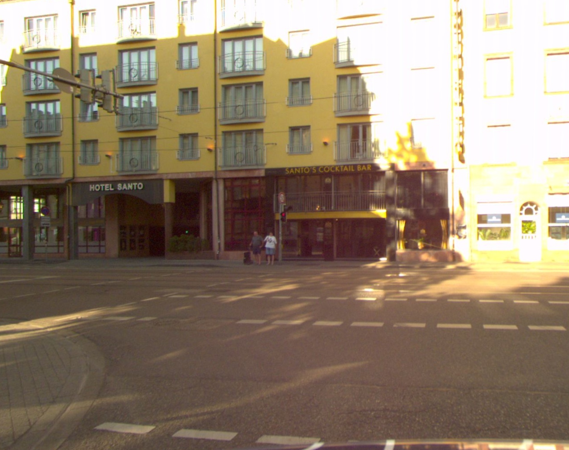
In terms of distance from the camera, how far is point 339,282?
13.4 m

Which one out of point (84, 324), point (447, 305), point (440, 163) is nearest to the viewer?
point (447, 305)

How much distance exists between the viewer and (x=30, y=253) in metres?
32.0

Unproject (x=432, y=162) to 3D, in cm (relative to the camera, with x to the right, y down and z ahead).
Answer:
(782, -334, 2020)

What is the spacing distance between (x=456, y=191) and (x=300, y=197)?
8608mm

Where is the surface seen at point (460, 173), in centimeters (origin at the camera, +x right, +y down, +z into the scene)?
(922, -272, 1963)

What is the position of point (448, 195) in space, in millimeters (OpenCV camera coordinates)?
(8823, -1641, 20369)

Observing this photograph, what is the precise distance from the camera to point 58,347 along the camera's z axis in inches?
287

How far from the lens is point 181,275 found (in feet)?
60.4

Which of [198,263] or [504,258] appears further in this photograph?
[198,263]

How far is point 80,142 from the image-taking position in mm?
30048

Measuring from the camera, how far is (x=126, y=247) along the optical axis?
33.1 m

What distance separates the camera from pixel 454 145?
64.6ft

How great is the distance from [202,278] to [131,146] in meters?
15.1

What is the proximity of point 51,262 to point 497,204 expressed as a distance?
27190mm

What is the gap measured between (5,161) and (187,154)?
13.5 meters

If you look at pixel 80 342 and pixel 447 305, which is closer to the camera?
pixel 80 342

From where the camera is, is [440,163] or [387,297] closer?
[387,297]

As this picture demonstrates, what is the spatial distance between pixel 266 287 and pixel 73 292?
5482 millimetres

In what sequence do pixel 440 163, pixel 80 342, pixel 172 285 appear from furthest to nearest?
pixel 440 163 → pixel 172 285 → pixel 80 342

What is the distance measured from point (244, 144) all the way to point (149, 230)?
64.2ft

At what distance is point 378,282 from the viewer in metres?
13.5

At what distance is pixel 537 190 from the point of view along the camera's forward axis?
18.0 metres
